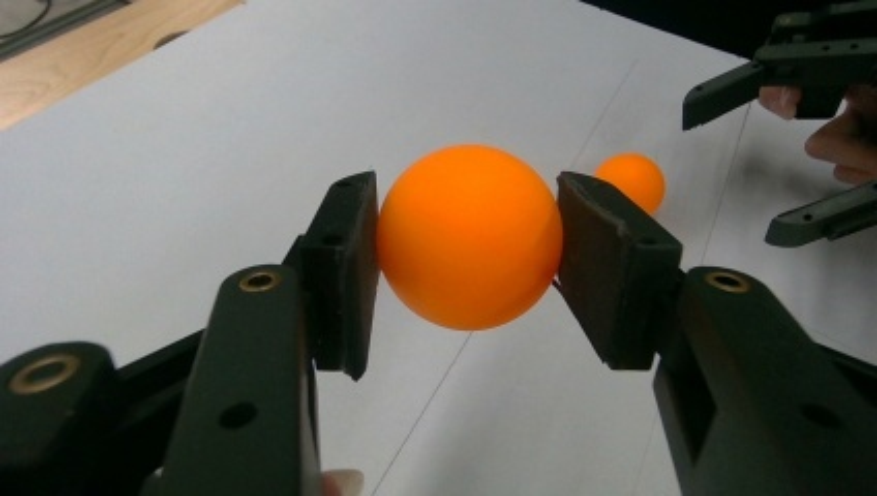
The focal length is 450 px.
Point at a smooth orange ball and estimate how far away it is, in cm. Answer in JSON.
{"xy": [629, 170], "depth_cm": 24.4}
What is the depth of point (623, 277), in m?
0.08
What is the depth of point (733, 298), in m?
0.07
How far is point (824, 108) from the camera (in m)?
0.24
